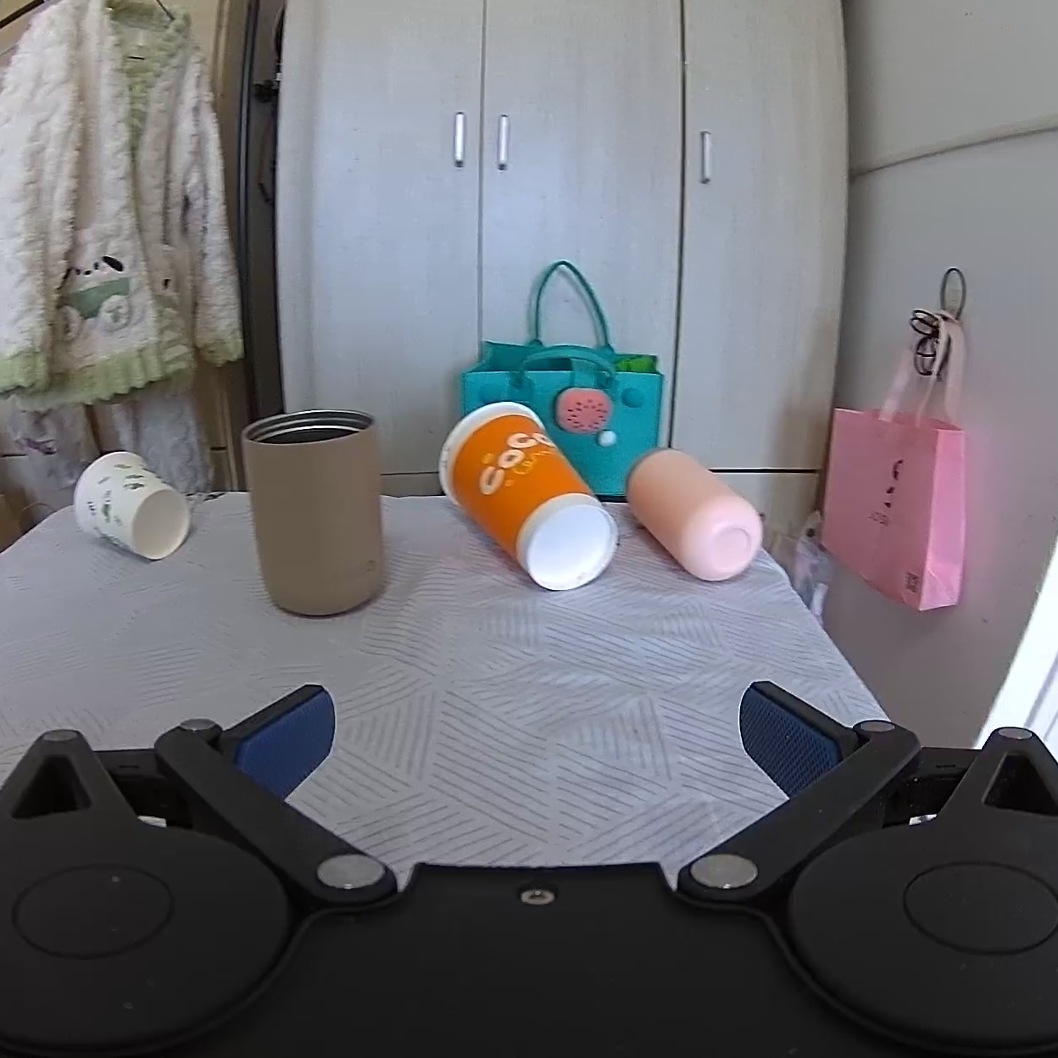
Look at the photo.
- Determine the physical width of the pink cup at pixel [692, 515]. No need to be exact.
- 6 centimeters.
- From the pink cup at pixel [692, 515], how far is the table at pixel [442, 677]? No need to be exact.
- 18 centimeters.
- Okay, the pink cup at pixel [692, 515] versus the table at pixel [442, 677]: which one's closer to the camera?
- The table.
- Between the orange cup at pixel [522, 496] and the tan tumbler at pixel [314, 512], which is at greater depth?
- The orange cup.
